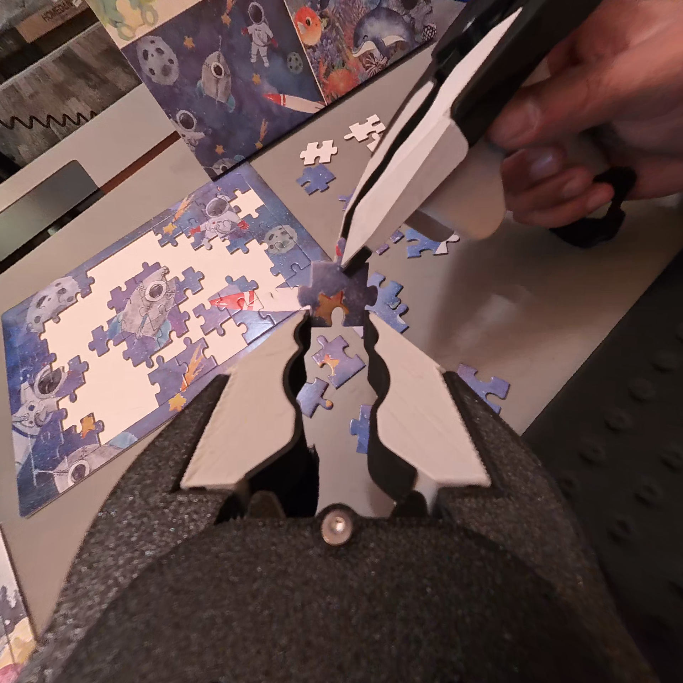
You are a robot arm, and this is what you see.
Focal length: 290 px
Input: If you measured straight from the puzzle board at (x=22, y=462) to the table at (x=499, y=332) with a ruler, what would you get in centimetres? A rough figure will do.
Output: 38
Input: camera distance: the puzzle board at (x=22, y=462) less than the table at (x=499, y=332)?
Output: no
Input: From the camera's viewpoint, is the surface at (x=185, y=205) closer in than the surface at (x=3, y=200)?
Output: yes
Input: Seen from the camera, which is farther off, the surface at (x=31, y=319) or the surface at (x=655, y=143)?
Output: surface at (x=31, y=319)
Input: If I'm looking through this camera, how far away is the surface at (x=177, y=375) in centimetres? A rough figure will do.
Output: 23
